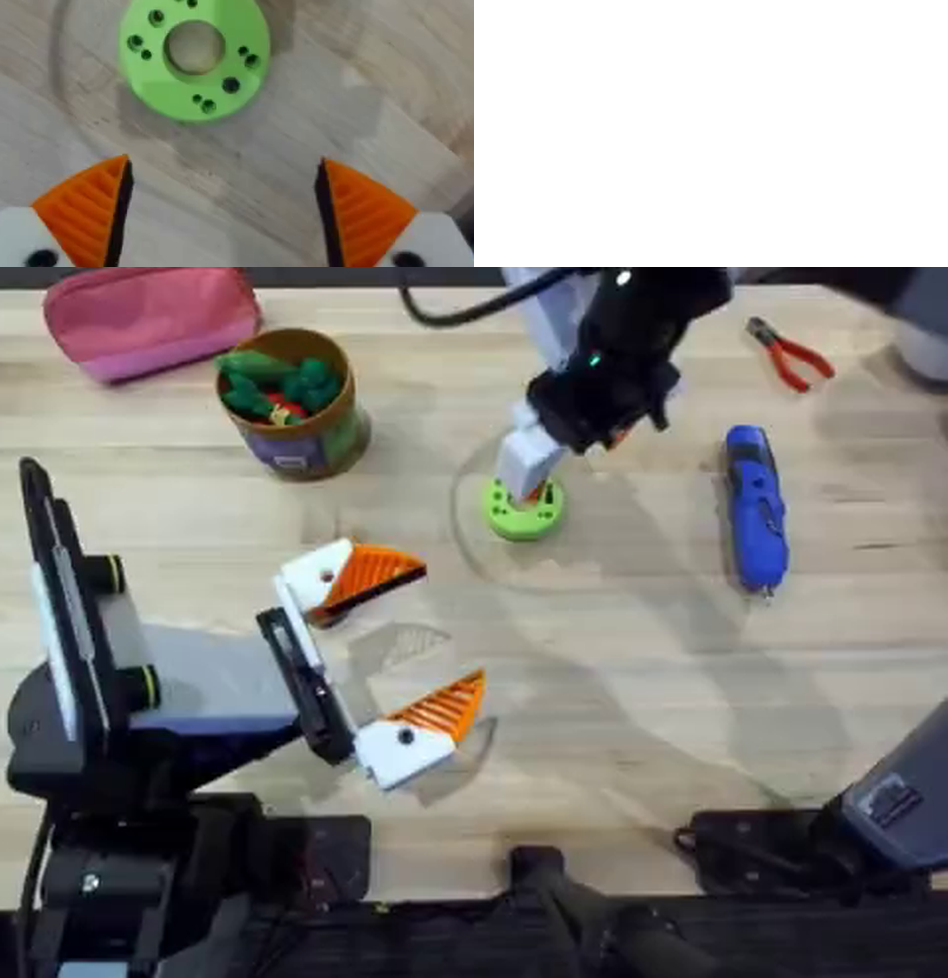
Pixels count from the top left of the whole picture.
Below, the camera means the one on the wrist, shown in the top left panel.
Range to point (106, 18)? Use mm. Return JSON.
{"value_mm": 259}

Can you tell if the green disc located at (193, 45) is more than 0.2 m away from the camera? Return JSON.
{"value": true}

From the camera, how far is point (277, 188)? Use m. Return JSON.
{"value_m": 0.317}

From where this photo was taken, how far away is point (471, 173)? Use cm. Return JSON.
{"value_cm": 32.4}

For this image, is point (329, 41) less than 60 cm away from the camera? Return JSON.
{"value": true}

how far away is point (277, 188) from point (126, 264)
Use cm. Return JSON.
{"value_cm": 13.6}

